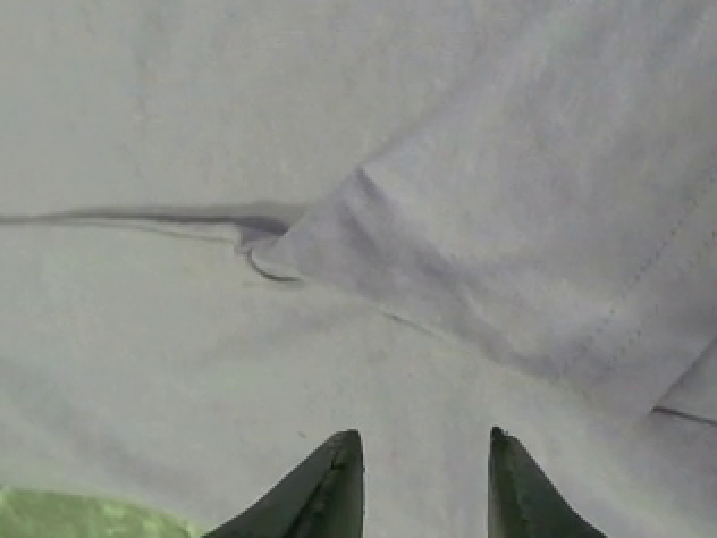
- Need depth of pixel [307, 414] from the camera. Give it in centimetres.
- 25.1 centimeters
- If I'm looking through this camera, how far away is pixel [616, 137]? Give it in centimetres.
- 17.6 centimeters
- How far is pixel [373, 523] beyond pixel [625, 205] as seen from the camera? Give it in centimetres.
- 7.1 centimeters
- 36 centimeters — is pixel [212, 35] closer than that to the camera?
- yes
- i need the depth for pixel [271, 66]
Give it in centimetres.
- 21.9 centimeters
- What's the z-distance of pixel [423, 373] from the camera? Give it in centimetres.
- 22.3 centimeters
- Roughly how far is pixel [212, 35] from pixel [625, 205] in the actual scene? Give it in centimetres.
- 11.0 centimeters
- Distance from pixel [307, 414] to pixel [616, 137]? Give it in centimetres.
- 12.0 centimeters
